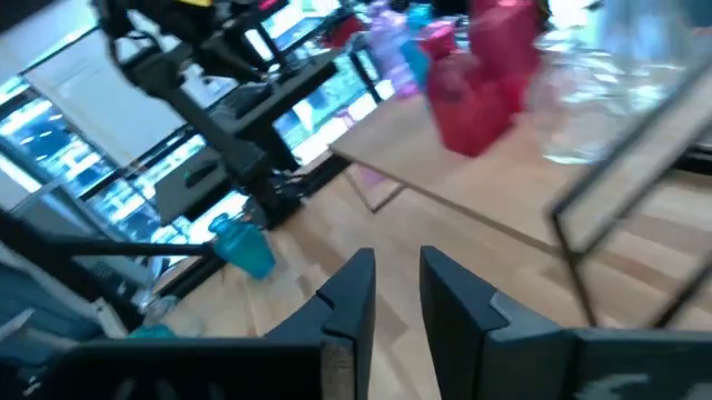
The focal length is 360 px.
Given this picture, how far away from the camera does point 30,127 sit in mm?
2676

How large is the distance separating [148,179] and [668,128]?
137.09 inches

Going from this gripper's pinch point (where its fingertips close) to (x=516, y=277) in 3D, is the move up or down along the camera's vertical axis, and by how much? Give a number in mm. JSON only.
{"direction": "down", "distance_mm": 63}

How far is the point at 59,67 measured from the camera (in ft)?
8.419

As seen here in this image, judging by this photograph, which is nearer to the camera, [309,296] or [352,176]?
[309,296]

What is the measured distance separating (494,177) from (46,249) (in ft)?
2.426

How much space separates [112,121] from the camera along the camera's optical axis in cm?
280.3

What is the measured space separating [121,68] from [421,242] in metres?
0.589

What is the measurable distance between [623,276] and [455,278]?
1.089 feet

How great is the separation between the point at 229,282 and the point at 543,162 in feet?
1.996

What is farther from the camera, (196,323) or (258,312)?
(196,323)

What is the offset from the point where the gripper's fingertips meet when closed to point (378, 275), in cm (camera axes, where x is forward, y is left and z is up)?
(38.8, -1.2, -8.4)

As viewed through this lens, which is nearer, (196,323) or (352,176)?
(196,323)

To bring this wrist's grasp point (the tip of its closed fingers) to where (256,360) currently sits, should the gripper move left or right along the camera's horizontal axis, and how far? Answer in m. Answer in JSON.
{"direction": "left", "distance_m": 0.021}

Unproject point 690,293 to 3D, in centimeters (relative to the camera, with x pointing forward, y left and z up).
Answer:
(29.0, -26.6, -7.6)

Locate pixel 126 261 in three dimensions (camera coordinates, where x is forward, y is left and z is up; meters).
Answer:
(1.791, 1.187, -0.307)

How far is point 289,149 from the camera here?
1169 millimetres

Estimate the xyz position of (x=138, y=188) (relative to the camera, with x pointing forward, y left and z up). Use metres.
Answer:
(3.061, 1.921, 0.106)

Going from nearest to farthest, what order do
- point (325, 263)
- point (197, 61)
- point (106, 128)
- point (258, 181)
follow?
point (197, 61) → point (325, 263) → point (258, 181) → point (106, 128)

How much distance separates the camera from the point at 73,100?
2.664 meters

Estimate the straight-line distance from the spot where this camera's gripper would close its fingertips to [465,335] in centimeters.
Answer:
4.3

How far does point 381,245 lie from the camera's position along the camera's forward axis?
1.781ft

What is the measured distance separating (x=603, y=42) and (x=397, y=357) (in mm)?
336

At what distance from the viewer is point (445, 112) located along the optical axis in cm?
31.9

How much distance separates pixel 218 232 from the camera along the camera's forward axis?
23.25 inches

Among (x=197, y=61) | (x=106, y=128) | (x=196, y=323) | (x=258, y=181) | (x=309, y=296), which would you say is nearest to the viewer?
(x=197, y=61)

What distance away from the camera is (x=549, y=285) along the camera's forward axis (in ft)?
1.172
